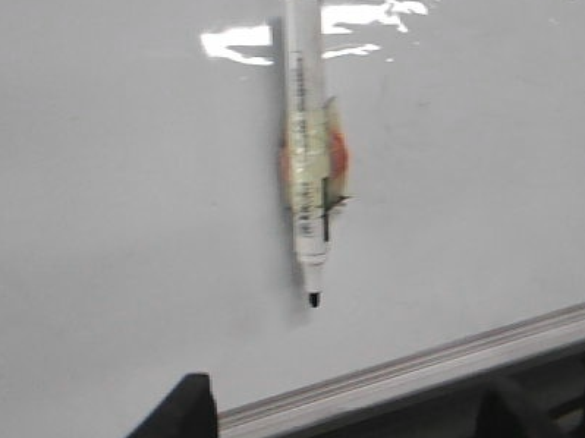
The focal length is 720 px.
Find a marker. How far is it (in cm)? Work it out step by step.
Pixel: (308, 136)
Edges: (286, 141), (327, 139)
Size in the image = sqrt((327 - 286)**2 + (141 - 139)**2) = 41 px
True size ~ 1.7 cm
Distance from the camera = focal length * true size / size in the image = 720 * 1.7 / 41 = 29.9 cm
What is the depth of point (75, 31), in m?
0.282
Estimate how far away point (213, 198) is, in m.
0.309
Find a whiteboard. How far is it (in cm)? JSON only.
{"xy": [87, 236], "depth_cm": 30.0}
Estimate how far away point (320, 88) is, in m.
0.287
